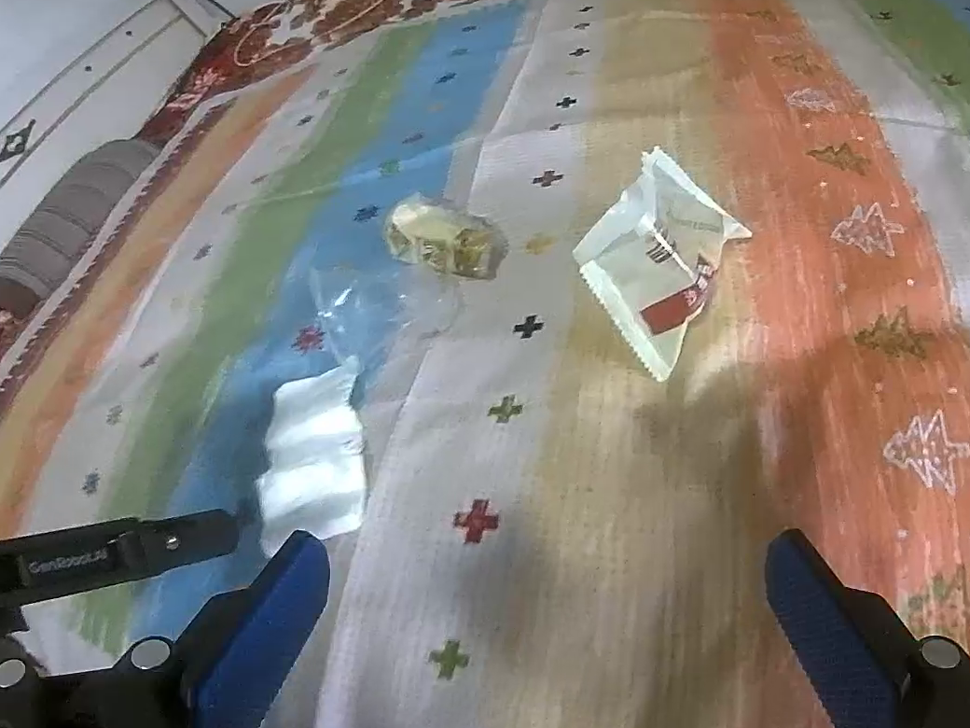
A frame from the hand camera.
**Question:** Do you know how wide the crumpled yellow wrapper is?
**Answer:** about 1.6 in

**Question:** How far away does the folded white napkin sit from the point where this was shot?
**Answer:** about 10.7 in

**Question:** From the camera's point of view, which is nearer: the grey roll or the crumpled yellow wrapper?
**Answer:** the crumpled yellow wrapper

